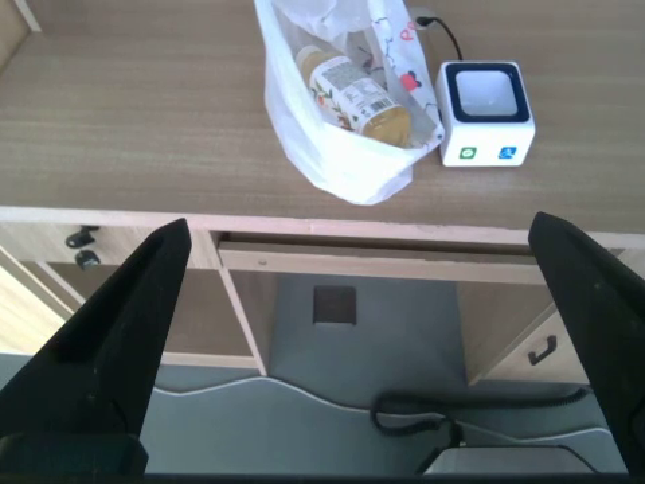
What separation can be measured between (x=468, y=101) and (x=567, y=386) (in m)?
0.92

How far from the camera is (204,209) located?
0.48m

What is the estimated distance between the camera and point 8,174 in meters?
0.50

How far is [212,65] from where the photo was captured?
61.9 centimetres

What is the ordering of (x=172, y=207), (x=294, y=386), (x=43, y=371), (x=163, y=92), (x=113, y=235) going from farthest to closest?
(x=294, y=386) → (x=163, y=92) → (x=113, y=235) → (x=172, y=207) → (x=43, y=371)

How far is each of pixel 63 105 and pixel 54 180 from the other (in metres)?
0.13

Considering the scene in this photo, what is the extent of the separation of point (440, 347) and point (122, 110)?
0.93 metres

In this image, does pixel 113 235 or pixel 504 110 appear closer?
pixel 504 110

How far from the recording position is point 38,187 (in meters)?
0.49

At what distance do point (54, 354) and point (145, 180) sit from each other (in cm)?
45.5

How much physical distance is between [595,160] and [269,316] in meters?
0.76

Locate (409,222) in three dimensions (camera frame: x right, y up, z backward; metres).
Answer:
(0.094, 0.020, -0.474)

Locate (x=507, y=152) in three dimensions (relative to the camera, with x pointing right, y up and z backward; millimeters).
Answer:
(210, 100, -501)

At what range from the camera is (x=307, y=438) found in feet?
3.37

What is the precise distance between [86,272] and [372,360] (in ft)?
2.30

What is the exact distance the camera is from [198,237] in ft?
1.78

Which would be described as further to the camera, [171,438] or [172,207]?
[171,438]

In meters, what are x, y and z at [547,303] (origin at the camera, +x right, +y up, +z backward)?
(0.353, -0.096, -0.688)

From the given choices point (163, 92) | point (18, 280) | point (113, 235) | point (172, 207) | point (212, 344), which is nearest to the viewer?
point (172, 207)

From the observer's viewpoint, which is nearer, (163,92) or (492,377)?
(163,92)

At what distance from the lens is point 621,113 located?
581 millimetres

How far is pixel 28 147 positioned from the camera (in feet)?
1.73

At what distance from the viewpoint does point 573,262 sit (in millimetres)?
109
